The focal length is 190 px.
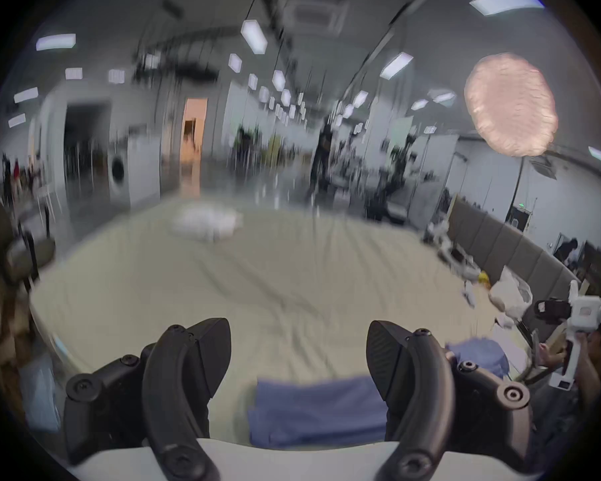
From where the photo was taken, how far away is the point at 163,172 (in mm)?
3973

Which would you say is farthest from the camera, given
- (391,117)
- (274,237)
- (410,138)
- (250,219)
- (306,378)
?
(391,117)

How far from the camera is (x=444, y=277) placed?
709mm

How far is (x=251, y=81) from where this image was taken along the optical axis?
17.423ft

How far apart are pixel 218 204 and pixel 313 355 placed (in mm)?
929

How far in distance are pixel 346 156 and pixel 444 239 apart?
3.31 meters

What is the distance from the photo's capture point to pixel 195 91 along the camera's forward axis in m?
4.82

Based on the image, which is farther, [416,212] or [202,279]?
[416,212]

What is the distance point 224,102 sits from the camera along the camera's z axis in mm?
5278

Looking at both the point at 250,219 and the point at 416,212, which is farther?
the point at 416,212

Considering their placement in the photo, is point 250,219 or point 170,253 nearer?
point 170,253

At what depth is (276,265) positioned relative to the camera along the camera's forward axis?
59.1 cm

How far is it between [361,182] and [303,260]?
4.03 meters

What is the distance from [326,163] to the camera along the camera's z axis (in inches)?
175.18

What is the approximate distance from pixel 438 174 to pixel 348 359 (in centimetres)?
332.6

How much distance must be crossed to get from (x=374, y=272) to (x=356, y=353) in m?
0.36

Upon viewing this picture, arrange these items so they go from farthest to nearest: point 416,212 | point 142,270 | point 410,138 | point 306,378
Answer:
1. point 416,212
2. point 410,138
3. point 142,270
4. point 306,378

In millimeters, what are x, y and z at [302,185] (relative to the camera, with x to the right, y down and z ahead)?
(50, -1402, 4672)

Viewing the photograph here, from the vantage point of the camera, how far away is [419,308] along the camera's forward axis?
504mm

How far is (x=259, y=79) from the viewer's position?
5325mm

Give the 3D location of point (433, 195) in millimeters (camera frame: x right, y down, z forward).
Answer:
(2218, -756, 2597)

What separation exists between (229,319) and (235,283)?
123 millimetres

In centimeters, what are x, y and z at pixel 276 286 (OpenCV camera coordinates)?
(-6.6, 12.5, 50.4)
